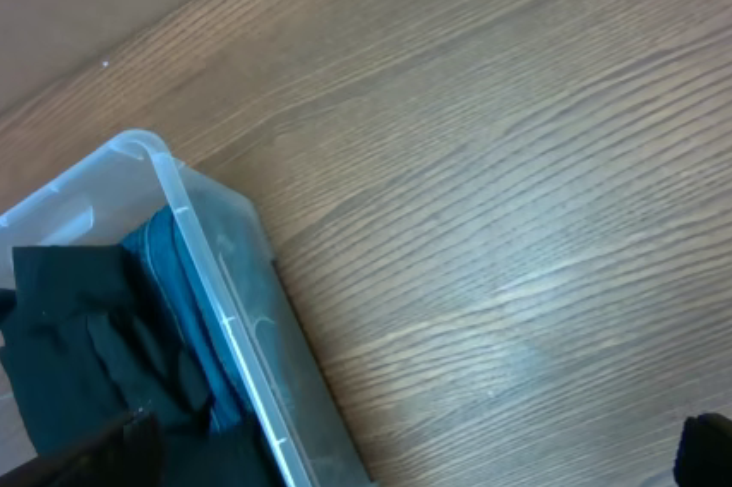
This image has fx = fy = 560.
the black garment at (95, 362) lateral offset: left: 0.235m
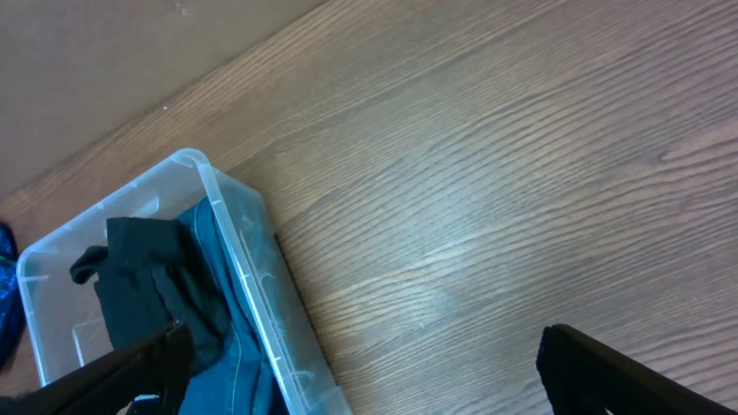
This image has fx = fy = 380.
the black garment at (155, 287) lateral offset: left: 0.228m
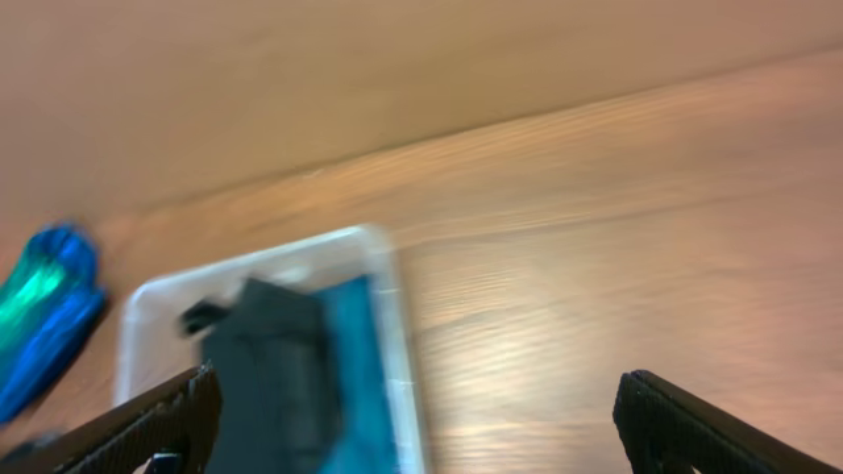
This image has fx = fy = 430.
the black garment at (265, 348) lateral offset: left: 0.148m
